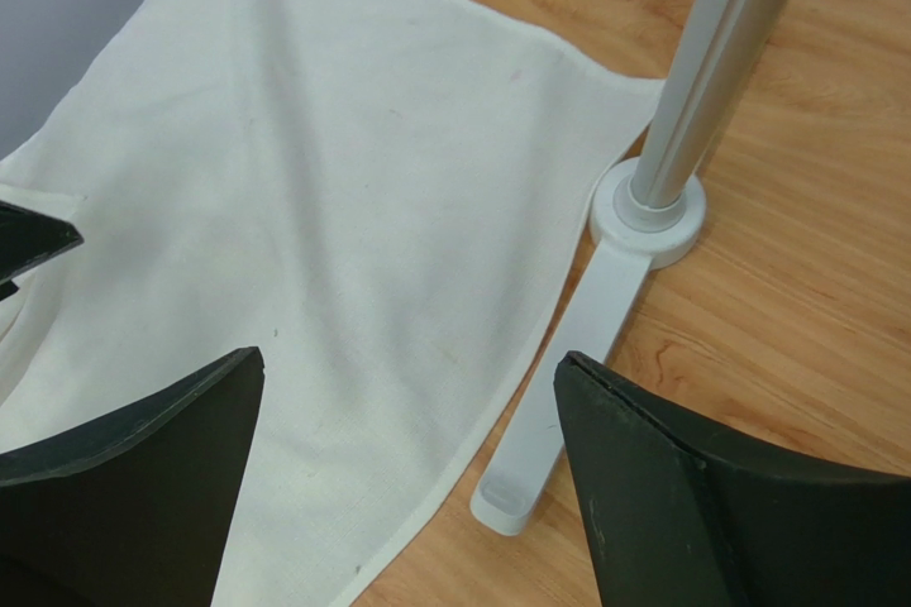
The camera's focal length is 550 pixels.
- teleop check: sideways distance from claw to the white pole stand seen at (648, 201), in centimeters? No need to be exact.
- 12 centimeters to the right, more or less.
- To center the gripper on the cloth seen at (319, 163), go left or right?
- Easy: left.
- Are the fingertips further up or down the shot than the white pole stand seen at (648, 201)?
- In the shot, the fingertips appear further down.
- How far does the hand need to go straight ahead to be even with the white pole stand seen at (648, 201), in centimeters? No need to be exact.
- 13 centimeters more.
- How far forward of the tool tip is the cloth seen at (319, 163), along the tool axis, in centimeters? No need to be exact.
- Estimated 24 centimeters.
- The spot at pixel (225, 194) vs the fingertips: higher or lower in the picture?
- The spot at pixel (225, 194) is higher in the picture.
